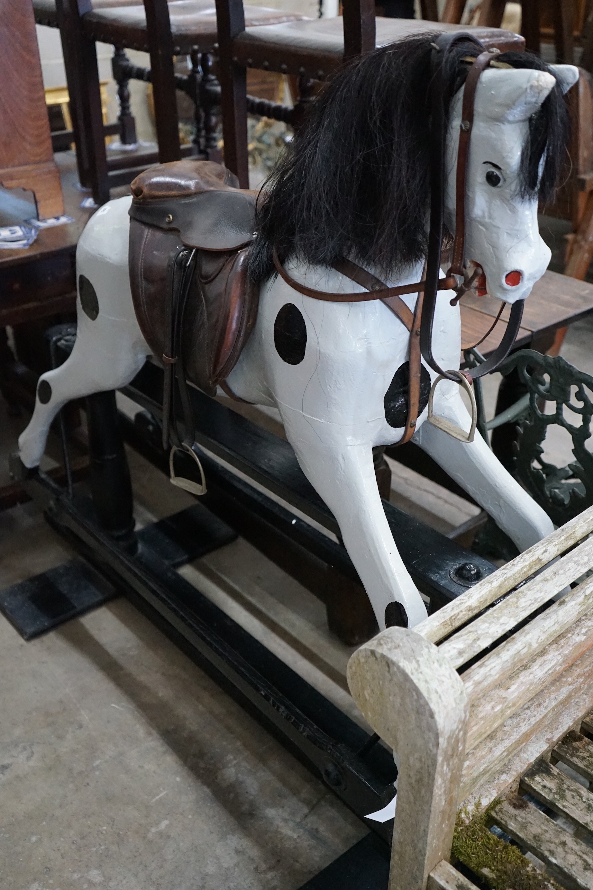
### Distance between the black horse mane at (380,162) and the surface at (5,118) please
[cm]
118.6 cm

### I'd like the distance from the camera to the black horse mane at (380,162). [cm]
153.7 cm

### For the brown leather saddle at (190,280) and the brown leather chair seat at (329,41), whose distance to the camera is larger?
the brown leather chair seat

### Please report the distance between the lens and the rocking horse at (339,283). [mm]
1659 mm

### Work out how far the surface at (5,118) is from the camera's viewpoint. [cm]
246.0 cm

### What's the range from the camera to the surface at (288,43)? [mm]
2304 mm

